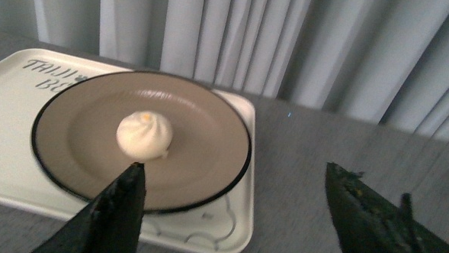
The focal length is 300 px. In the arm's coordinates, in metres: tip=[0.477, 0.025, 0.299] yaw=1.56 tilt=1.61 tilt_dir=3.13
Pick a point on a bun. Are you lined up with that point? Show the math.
Bun: pixel (145, 134)
Where the gripper would land if it went straight down: below the picture
Gap right in the picture ≈ -0.053 m
Gap up in the picture ≈ 0.179 m
Picture right, in the arm's axes = (cos(yaw), sin(yaw)) = (cos(1.56), sin(1.56)) = (0.011, 1.000)
Picture up, in the arm's axes = (-sin(yaw), cos(yaw)) = (-1.000, 0.011)
Move = gap right * picture right + gap up * picture up = -0.053 * (0.011, 1.000) + 0.179 * (-1.000, 0.011) = (-0.180, -0.051) m
Goal = tip + move = (0.477, 0.025) + (-0.180, -0.051) = (0.297, -0.026) m
Distance to move = sqrt((-0.180)^2 + (-0.051)^2) = 0.187 m
Lined up (within 0.02 m)? 0.187 >= 0.02, so no
